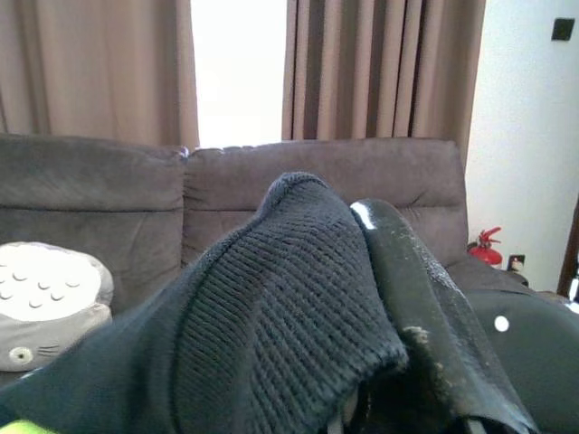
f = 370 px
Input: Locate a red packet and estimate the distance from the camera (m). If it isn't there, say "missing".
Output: missing
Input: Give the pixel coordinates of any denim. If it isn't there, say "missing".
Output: missing
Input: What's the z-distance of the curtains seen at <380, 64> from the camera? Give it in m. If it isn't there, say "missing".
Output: 1.221m.
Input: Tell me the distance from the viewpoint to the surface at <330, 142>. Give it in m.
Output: 1.085m.
